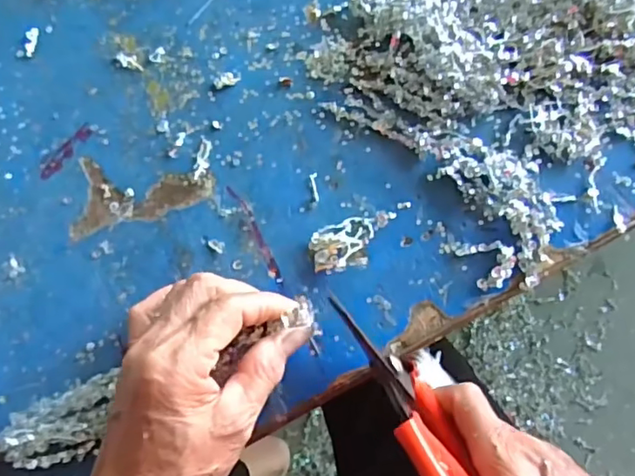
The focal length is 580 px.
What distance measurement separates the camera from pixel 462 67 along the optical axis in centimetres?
33.8

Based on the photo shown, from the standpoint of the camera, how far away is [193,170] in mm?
350

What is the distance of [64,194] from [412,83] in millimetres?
219

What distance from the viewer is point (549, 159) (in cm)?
33.8

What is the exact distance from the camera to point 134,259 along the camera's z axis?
0.337 metres

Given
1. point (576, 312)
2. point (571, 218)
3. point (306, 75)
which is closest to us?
point (571, 218)

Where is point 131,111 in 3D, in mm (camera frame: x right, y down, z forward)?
(-114, -78, 362)

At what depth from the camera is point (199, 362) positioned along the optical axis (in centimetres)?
25.4

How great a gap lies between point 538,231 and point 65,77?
0.999ft

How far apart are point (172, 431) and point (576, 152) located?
26.7 centimetres

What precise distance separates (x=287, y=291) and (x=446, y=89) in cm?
15.2

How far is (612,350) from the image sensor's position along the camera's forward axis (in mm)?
987

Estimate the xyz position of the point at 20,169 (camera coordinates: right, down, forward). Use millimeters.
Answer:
(-179, -41, 357)

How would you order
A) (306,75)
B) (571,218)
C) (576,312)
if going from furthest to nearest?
(576,312), (306,75), (571,218)

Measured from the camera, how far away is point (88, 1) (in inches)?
15.27

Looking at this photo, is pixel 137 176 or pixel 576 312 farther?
pixel 576 312

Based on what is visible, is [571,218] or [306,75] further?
[306,75]

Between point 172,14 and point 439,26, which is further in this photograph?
point 172,14

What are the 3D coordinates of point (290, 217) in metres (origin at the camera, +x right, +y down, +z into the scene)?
(-0.016, -0.012, 0.338)

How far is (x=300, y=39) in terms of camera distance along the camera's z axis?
0.369 m

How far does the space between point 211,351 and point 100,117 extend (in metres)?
0.185

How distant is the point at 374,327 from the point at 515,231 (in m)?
0.098

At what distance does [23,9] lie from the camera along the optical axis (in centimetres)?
38.8
